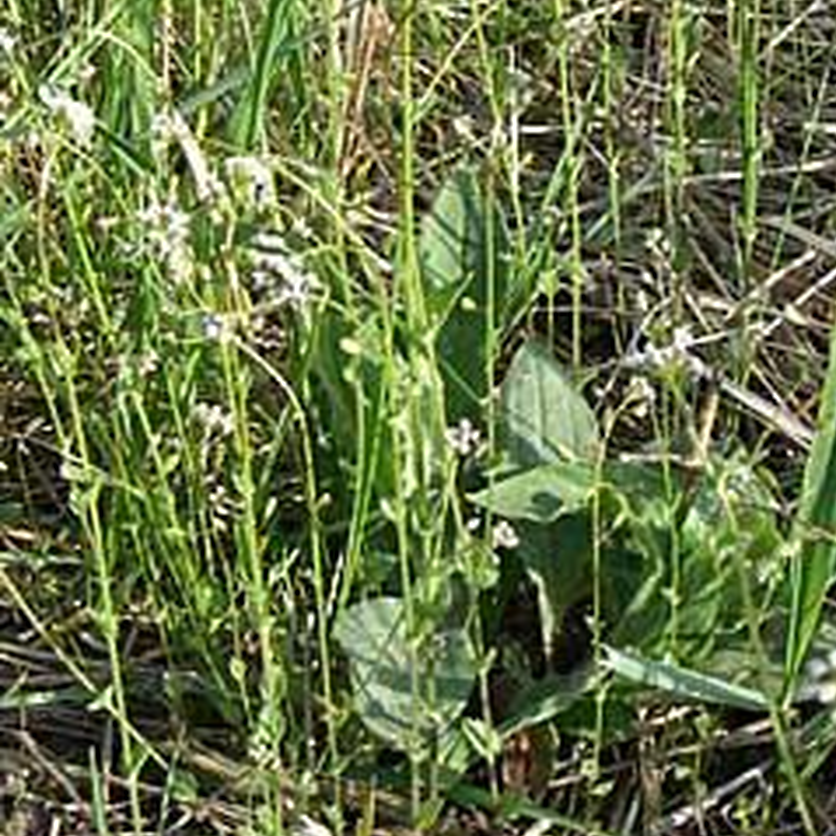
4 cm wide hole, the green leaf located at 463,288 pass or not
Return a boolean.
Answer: True
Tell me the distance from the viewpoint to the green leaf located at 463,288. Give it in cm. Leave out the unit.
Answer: 87.0
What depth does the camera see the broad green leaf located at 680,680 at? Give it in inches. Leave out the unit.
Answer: 31.4
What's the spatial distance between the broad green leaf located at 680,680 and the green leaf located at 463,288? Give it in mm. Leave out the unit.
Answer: 125
